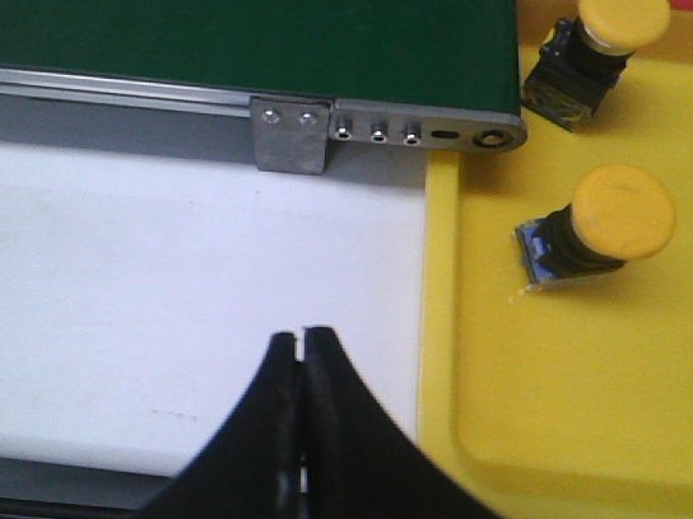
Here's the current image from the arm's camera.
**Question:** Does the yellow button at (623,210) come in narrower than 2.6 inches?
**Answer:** Yes.

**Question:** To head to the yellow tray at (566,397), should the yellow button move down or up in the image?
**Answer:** Down.

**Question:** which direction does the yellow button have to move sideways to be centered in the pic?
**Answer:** Left.

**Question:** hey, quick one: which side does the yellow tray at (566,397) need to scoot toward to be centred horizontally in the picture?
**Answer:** Left.

